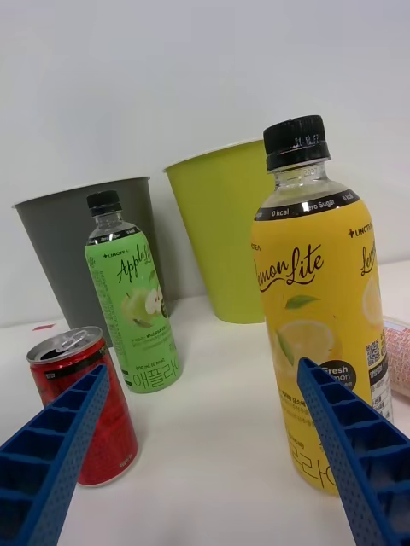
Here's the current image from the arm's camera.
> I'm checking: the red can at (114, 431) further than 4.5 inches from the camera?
yes
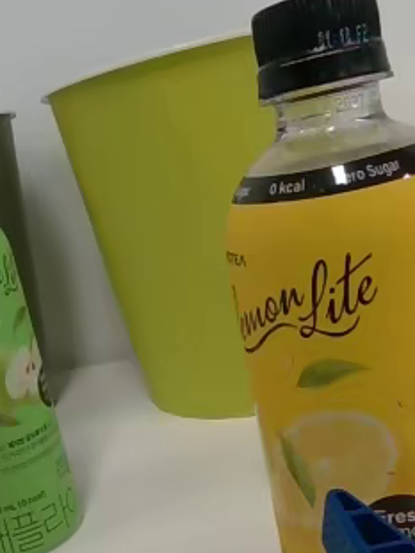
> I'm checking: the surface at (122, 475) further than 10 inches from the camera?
yes
